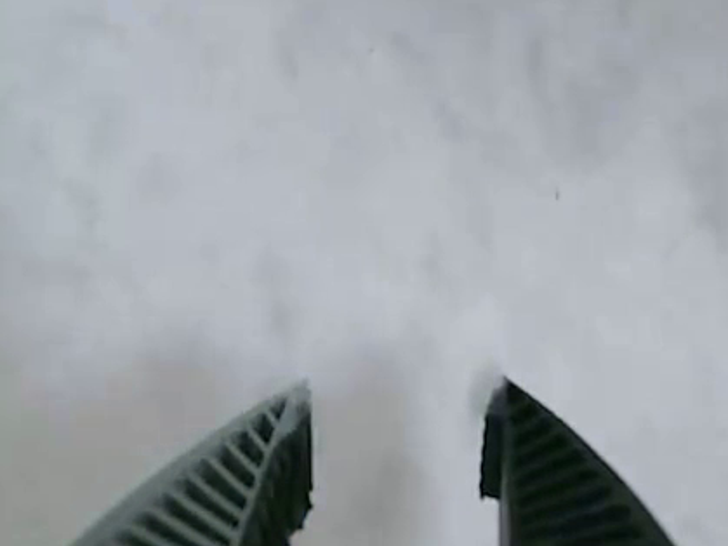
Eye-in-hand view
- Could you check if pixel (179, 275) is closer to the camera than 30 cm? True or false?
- True.
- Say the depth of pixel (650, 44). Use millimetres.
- 160 mm.
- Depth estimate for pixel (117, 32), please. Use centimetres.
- 17.0 cm.
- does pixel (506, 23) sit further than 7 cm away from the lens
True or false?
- True.
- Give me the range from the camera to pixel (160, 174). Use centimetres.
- 16.2 cm.
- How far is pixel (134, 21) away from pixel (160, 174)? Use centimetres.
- 3.7 cm.
